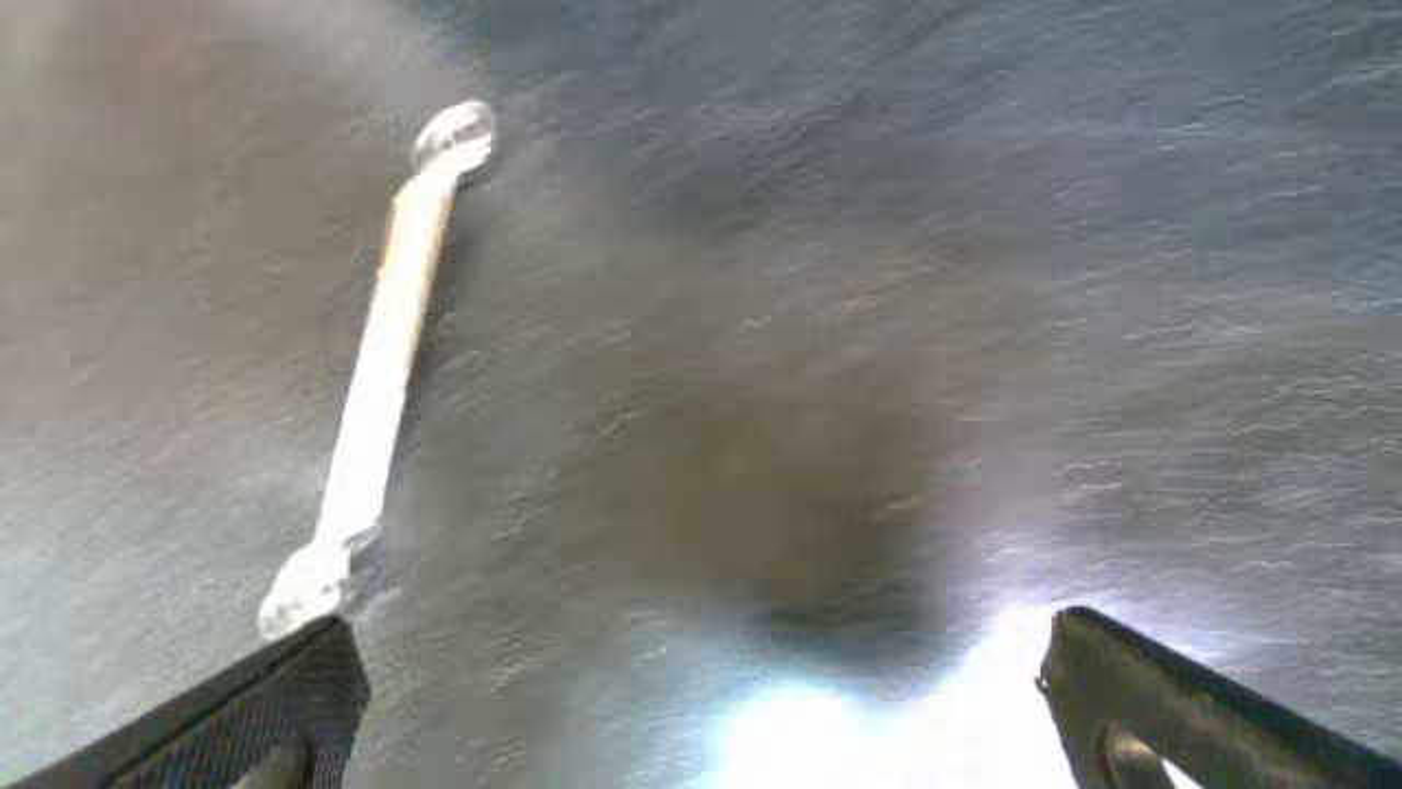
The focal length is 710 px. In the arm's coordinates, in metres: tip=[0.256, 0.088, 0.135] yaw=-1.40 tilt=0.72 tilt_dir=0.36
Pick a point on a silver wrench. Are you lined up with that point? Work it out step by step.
Silver wrench: at (386, 375)
Where the gripper would land if lowered vertically: (778, 611)
Offset right in the picture ≈ -0.145 m
Offset up in the picture ≈ 0.078 m
Picture right, in the arm's axes = (cos(yaw), sin(yaw)) = (cos(-1.40), sin(-1.40)) = (0.170, -0.985)
Picture up, in the arm's axes = (-sin(yaw), cos(yaw)) = (0.985, 0.170)
Move = offset right · picture right + offset up · picture up = -0.145 · (0.170, -0.985) + 0.078 · (0.985, 0.170) = (0.052, 0.156) m
Goal = tip + move = (0.256, 0.088) + (0.052, 0.156) = (0.308, 0.244) m
Length of the move = √(0.052² + 0.156²) = 0.164 m
Lined up (within 0.02 m)? 0.164 ≥ 0.02, so no
